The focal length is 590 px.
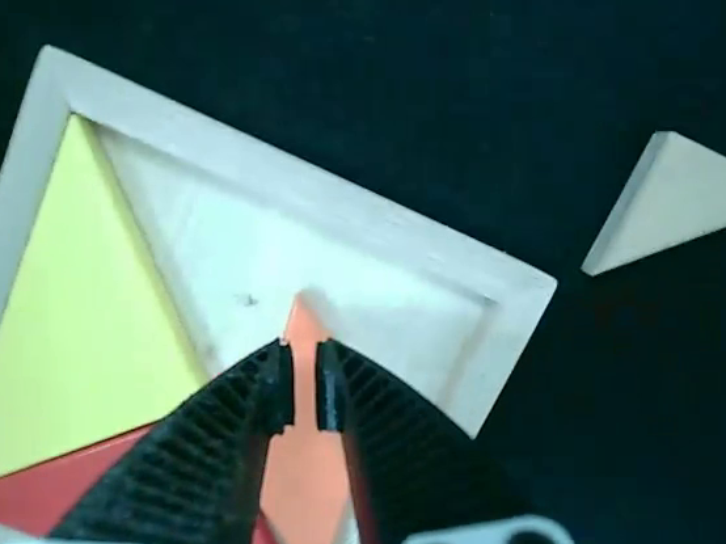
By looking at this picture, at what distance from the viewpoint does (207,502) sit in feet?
0.275

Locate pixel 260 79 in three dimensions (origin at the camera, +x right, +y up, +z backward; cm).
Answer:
(-2.3, 4.3, -13.4)

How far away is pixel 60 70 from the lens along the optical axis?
0.421 feet

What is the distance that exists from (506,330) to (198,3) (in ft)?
0.339

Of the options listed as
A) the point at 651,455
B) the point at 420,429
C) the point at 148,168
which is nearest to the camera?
the point at 420,429

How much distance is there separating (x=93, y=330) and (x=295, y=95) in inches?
2.88

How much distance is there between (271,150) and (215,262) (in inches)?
1.17

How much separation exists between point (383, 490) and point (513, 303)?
0.234ft

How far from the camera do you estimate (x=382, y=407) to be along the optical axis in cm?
10.7

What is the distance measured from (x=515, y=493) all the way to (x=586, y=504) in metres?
0.089

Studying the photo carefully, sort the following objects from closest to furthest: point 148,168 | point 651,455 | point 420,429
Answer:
1. point 420,429
2. point 148,168
3. point 651,455

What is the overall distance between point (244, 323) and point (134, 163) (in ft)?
0.147

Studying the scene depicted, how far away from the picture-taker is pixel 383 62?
0.135 meters

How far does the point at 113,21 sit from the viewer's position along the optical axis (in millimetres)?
129

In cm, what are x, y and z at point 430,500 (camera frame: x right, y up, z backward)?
(1.0, -3.3, -8.6)

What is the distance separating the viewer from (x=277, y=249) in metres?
0.141

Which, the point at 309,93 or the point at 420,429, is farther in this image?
the point at 309,93

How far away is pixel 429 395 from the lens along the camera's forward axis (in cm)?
15.1

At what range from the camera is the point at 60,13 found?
127mm

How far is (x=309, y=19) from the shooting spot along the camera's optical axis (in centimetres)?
13.2

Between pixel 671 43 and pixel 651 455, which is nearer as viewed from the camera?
pixel 671 43

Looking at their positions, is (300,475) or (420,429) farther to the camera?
(300,475)

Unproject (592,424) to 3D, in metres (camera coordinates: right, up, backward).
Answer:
(0.060, -0.040, -0.158)
